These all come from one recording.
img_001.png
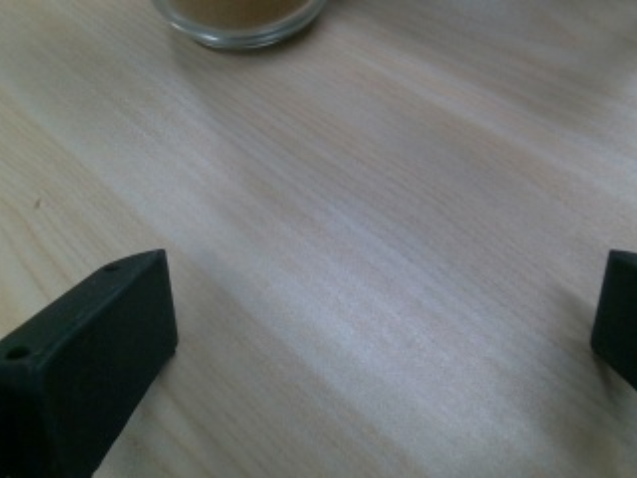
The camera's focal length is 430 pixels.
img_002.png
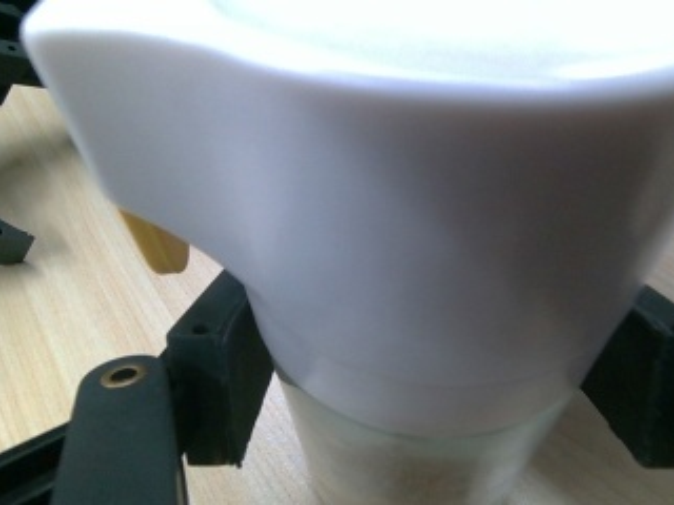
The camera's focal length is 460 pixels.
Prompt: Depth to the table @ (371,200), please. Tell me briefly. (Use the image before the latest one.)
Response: 99 mm from the camera.

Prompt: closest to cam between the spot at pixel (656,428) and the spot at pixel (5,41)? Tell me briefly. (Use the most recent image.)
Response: the spot at pixel (656,428)

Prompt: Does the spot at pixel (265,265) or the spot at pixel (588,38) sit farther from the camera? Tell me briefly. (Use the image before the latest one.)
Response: Looks like the spot at pixel (588,38).

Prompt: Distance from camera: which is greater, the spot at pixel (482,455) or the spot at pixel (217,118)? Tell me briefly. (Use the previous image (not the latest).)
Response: The spot at pixel (217,118), by depth.

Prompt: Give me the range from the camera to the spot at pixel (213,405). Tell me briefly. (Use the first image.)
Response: Close to 80 mm.

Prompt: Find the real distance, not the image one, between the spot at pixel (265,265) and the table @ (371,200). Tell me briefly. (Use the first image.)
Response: About 28 mm, straight-line.

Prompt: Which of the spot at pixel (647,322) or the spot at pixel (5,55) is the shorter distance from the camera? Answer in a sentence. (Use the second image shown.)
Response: The spot at pixel (647,322) is in front.

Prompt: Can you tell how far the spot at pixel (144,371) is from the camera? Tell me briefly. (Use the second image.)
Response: 67 mm.

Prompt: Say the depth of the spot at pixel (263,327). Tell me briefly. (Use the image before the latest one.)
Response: Looks like 87 mm.

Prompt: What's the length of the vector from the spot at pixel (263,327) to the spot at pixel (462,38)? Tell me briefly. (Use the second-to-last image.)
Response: Straight line: 99 mm.

